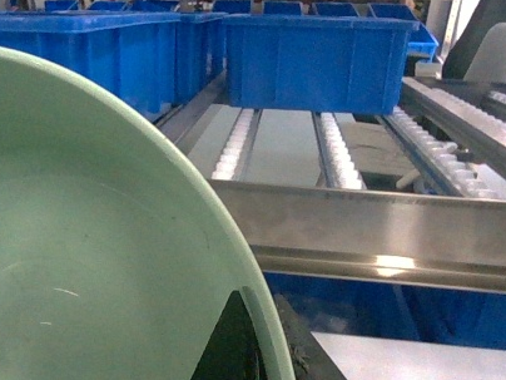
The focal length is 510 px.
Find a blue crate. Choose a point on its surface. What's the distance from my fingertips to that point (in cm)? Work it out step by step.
Where the fingertips would meet: pixel (256, 310), depth: about 10.1 cm
Blue crate: pixel (314, 58), depth: about 90.0 cm
Ahead = object depth - fingertip depth = 90.0 - 10.1 = 79.9 cm
Right of the fingertips: about 17.5 cm
Down from the fingertips: about -27.1 cm
Distance = sqrt(ahead^2 + right^2 + down^2) = sqrt(79.9^2 + 17.5^2 + (-27.1)^2) = 86.2 cm
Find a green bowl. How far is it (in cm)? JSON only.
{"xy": [14, 285], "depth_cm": 11.7}
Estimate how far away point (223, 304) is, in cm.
9.5
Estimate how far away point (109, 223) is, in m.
0.11
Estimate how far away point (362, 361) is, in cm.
54.3
